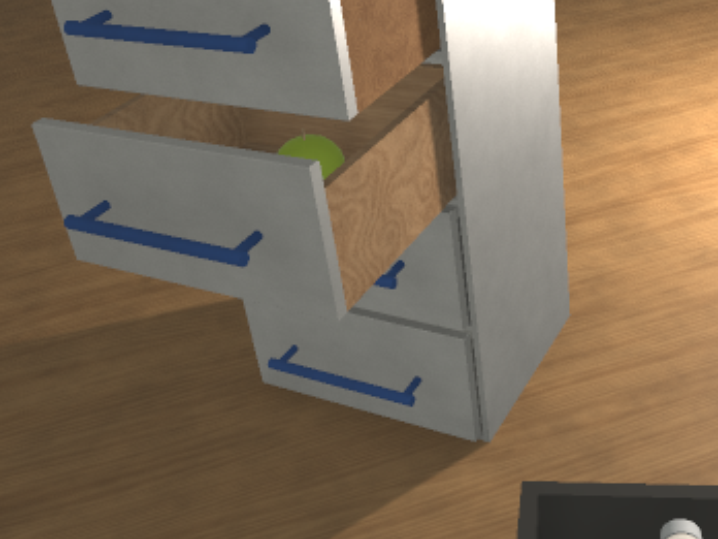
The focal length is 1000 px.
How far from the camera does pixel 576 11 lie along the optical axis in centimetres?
199.7

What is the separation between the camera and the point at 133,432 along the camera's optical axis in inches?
43.59

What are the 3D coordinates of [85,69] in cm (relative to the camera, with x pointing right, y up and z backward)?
(-21.7, 16.0, -81.1)

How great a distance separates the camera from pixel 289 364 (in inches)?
40.82

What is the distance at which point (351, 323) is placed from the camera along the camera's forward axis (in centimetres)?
100.0

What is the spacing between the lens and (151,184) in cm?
76.0

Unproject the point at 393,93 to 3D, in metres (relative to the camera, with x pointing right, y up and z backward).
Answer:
(0.030, 0.156, -0.883)

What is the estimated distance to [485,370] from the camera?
3.166 feet

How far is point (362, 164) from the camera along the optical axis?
72.4 centimetres

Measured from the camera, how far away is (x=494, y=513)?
0.931m

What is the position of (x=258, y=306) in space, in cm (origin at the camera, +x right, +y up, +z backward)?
(-10.3, -3.8, -106.3)

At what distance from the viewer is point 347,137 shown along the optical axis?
0.939 metres
